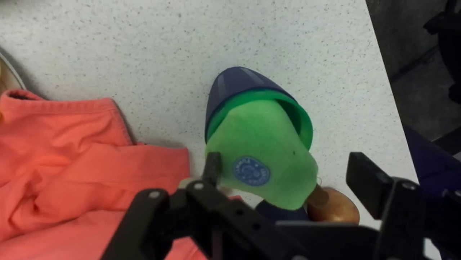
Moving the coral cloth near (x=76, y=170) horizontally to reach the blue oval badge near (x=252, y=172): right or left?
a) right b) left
a
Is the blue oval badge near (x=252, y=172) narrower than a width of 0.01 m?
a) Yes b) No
b
